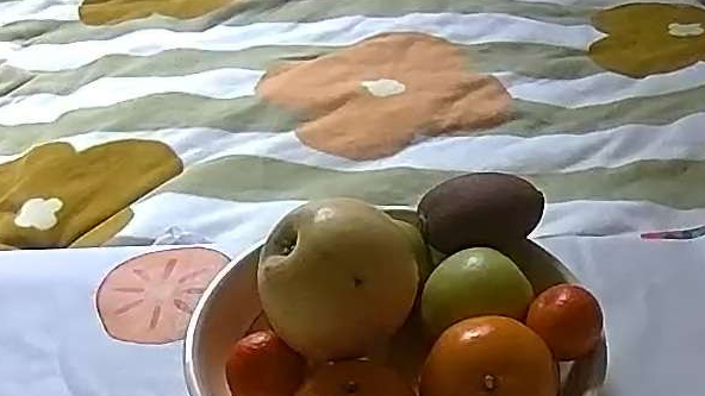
- Looking from the kiwi in the image, is the large yellow-green apple at <338, 277> up or down?
- down
- Looking through the camera, how would the large yellow-green apple at <338, 277> have to move, left/right, up/down and forward/back, to end up at the small green apple at <478, 287>? In cm, please.
- 7 cm to the right, 0 cm down, 5 cm forward
- Does the kiwi appear to the left or to the right of the white bowl at <225, 328> in the frame?
- right
